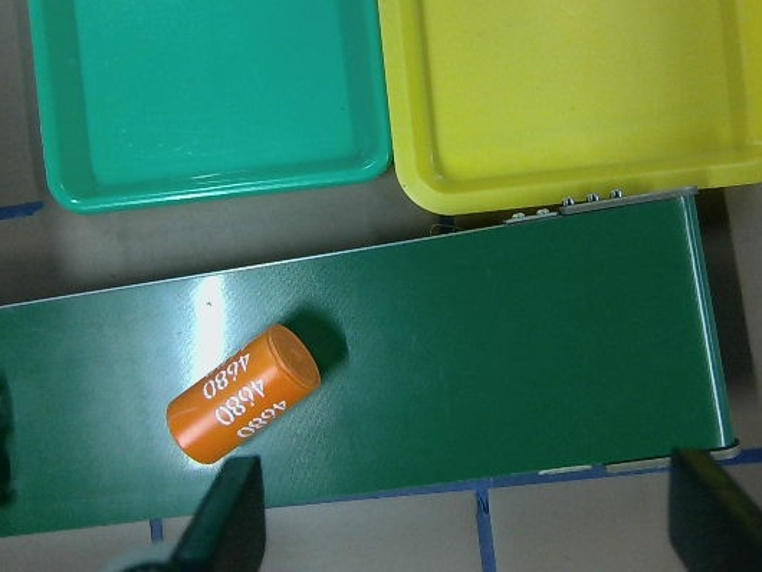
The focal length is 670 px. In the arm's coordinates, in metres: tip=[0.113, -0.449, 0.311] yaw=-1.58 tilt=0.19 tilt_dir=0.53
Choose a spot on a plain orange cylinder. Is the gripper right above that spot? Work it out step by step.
Plain orange cylinder: pixel (260, 381)
Going straight down, the gripper lands at: (475, 341)
Gap right in the image ~ -0.126 m
Gap up in the image ~ -0.018 m
Image right, in the arm's axes = (cos(yaw), sin(yaw)) = (cos(-1.58), sin(-1.58)) = (-0.009, -1.000)
Image up, in the arm's axes = (-sin(yaw), cos(yaw)) = (1.000, -0.009)
Move = gap right * image right + gap up * image up = -0.126 * (-0.009, -1.000) + (-0.018) * (1.000, -0.009) = (-0.017, 0.126) m
New position = tip + move = (0.113, -0.449) + (-0.017, 0.126) = (0.096, -0.323) m
Distance to move = sqrt((-0.017)**2 + 0.126**2) = 0.127 m
Lined up (within 0.02 m)? 0.127 >= 0.02, so no
